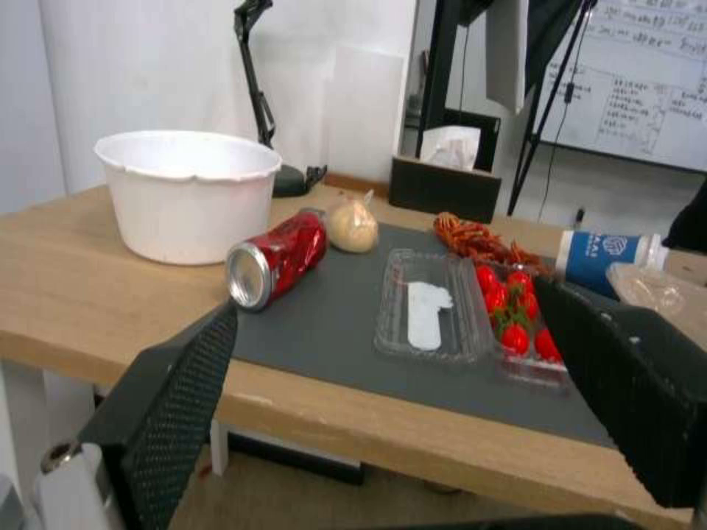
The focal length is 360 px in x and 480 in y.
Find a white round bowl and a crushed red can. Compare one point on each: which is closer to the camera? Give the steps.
White round bowl: at (190, 192), depth ≈ 39.8 cm
Crushed red can: at (266, 263), depth ≈ 35.9 cm
Depths: 35.9 < 39.8
Closer to the camera: crushed red can
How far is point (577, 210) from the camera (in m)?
2.747
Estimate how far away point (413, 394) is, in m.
0.311
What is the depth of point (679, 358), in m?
0.078
